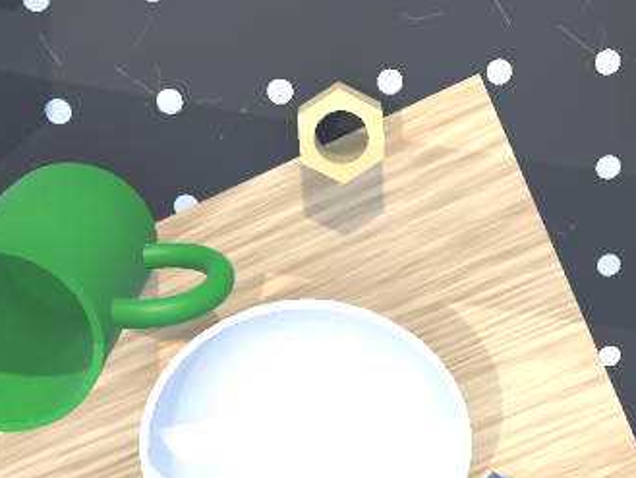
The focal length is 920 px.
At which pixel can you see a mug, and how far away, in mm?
(24, 320), 372 mm

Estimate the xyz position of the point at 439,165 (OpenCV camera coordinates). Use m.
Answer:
(0.050, -0.030, 0.371)

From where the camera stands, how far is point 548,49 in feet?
1.161

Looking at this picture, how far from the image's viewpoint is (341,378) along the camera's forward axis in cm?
40.0

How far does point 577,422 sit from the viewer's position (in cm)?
41.0

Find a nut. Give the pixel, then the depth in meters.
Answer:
[333,159], 0.358 meters

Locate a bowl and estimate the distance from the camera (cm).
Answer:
(306,444), 41.1 cm

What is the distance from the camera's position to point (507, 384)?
0.404m

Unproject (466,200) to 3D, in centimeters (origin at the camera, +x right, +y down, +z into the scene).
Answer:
(6.1, -1.6, 37.5)

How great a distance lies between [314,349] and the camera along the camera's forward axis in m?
0.395

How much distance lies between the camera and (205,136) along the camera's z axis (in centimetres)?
36.9

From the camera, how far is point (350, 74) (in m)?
0.359

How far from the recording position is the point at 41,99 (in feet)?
1.200
